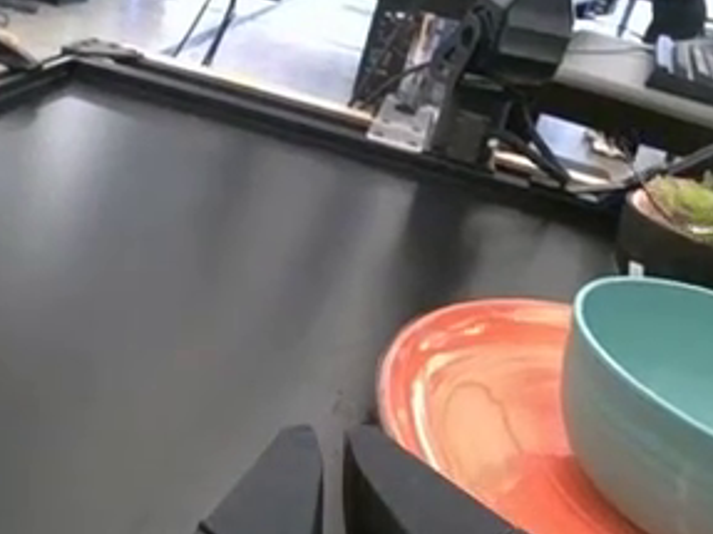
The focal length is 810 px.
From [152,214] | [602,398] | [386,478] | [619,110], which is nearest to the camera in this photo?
[386,478]

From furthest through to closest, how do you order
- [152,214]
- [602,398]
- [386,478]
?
[152,214] > [602,398] > [386,478]

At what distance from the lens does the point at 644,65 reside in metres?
1.187

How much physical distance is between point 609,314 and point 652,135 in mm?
722

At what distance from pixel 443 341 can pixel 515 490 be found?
95 millimetres

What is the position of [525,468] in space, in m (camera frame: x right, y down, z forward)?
(0.071, 0.086, 0.348)

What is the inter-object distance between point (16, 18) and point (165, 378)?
14.501 feet

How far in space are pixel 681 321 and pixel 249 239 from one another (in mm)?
252

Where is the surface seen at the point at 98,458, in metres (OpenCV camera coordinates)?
(-0.100, 0.074, 0.298)

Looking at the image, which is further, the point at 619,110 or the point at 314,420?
the point at 619,110

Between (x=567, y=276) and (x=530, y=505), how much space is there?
29.0cm

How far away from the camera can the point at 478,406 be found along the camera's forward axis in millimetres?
378

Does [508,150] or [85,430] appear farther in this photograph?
[508,150]

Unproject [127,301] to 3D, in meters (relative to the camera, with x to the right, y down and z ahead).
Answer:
(-0.119, 0.018, 0.408)

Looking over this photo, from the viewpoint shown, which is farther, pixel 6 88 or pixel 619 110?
pixel 619 110

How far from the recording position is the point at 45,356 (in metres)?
0.348

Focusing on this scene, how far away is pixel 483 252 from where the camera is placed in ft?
1.945

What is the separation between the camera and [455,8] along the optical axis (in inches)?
42.70

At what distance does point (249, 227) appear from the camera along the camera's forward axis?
52.7cm

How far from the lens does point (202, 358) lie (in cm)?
37.9

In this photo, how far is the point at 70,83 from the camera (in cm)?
70.4

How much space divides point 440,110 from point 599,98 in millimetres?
397

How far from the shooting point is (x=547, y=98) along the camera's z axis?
106.2 centimetres
